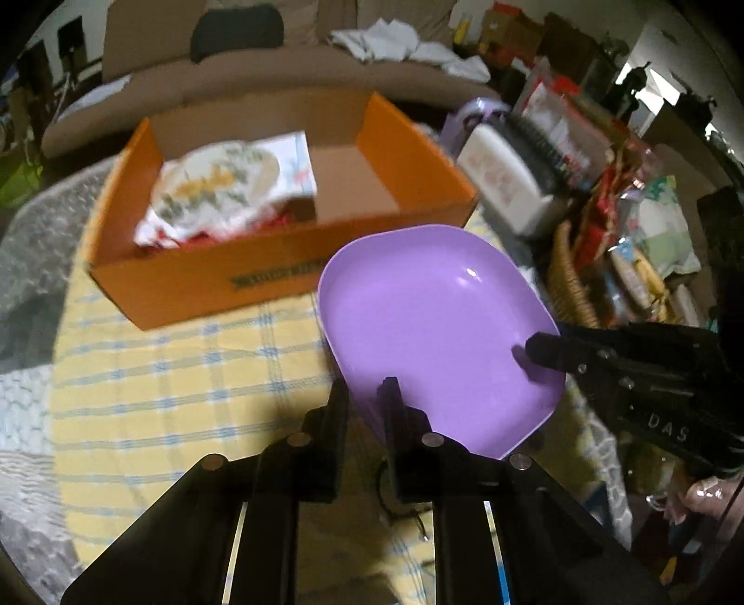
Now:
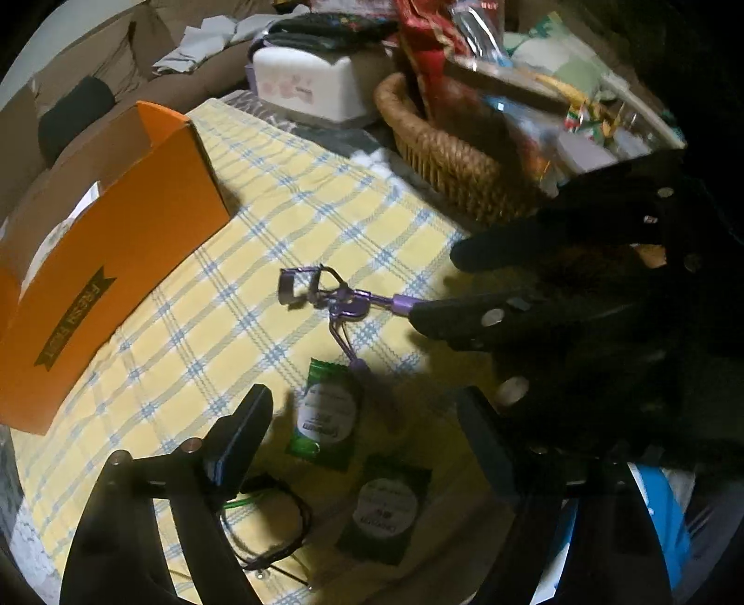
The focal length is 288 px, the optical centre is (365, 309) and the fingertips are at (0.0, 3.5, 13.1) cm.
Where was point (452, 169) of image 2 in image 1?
[578, 317]
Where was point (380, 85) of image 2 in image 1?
[560, 231]
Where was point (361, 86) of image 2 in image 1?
[544, 218]
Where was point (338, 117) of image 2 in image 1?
[520, 230]
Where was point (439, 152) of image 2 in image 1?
[577, 301]
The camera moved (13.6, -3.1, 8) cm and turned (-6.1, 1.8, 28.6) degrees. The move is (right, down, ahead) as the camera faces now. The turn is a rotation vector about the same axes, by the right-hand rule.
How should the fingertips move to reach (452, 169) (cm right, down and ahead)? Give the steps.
In image 1: (578, 317)
Lens distortion: too large to triangulate
Estimated depth ≈ 13.8 cm
Right of the camera ≈ 4.7 cm
Down from the camera ≈ -7.7 cm
Offset = (right, down, depth) - fingertips = (4.7, -7.7, 13.8) - (0.0, 3.5, 13.1) = (4.7, -11.2, 0.7) cm
Between the fingers? no
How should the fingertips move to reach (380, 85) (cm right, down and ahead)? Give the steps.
In image 1: (560, 231)
Lens distortion: too large to triangulate
Estimated depth ≈ 19.3 cm
Right of the camera ≈ 1.3 cm
Down from the camera ≈ -19.4 cm
Offset = (right, down, depth) - fingertips = (1.3, -19.4, 19.3) - (0.0, 3.5, 13.1) = (1.3, -22.9, 6.2) cm
Between the fingers? no
